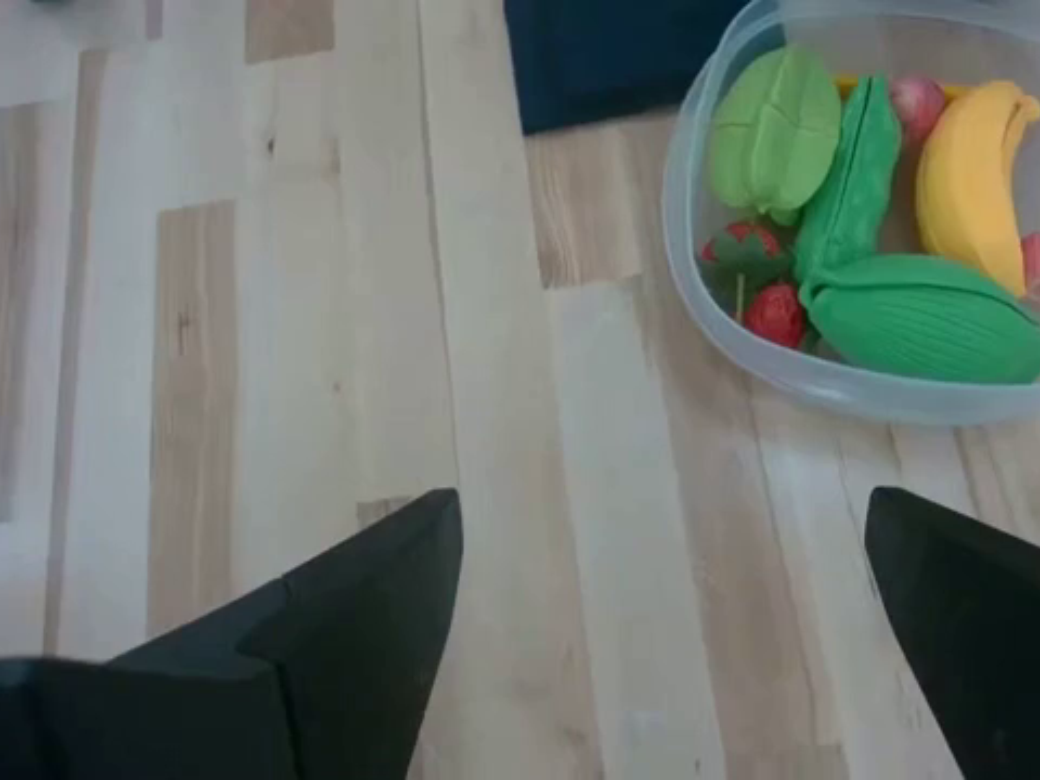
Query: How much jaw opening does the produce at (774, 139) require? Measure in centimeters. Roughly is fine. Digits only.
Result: 5
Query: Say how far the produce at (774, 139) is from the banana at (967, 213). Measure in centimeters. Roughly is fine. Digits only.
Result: 8
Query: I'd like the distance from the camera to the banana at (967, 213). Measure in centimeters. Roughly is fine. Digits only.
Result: 27
